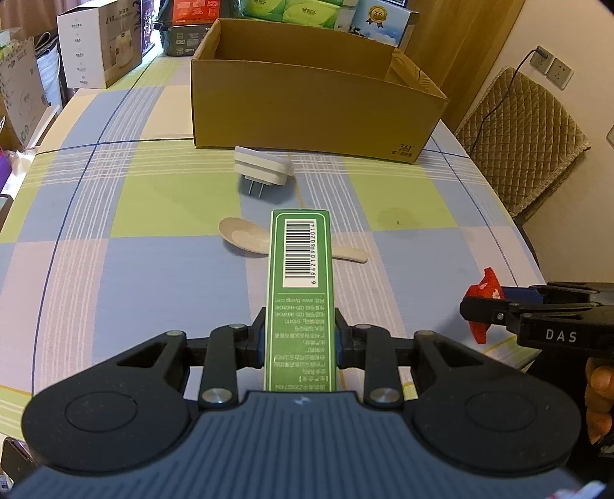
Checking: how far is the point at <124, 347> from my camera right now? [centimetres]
20.1 centimetres

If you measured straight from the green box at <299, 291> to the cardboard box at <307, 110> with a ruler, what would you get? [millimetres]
276 millimetres

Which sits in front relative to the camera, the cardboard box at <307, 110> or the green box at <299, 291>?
the green box

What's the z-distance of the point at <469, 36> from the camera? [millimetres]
653 millimetres

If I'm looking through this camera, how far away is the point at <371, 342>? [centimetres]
9.1 centimetres

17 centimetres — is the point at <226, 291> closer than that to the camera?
no

